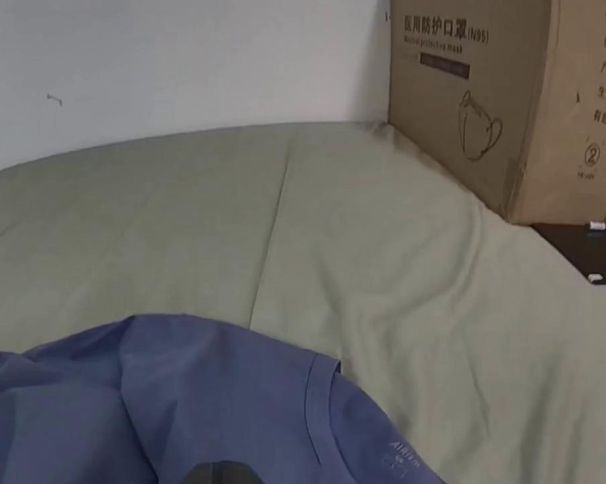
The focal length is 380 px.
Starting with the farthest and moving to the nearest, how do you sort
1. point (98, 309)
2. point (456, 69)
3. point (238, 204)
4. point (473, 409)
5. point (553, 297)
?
point (456, 69)
point (238, 204)
point (553, 297)
point (98, 309)
point (473, 409)

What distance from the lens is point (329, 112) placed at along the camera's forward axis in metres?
1.051

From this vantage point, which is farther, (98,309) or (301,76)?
(301,76)

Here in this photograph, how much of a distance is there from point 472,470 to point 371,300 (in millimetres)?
200

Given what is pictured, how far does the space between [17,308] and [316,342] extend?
1.159ft

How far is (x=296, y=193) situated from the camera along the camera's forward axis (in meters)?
0.614

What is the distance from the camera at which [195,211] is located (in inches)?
22.13

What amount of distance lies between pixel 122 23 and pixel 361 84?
25.55 inches

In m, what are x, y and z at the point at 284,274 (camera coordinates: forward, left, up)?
(0.429, 0.021, -0.036)

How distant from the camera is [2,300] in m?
0.373

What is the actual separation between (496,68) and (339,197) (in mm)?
360

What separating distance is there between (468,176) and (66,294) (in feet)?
2.296

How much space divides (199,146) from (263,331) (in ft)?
2.034

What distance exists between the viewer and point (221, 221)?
53.3 cm

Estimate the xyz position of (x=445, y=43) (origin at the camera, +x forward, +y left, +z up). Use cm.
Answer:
(70.7, -30.6, 41.3)

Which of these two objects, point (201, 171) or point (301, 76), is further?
point (301, 76)

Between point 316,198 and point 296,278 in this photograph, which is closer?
point 296,278

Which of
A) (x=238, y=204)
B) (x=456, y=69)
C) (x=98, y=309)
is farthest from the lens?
(x=456, y=69)

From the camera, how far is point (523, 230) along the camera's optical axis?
0.567 metres

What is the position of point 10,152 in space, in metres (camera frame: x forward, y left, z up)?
(0.885, 0.834, 0.310)

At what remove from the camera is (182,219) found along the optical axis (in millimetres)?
541

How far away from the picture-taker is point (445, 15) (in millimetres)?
681

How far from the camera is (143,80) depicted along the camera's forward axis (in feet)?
2.958
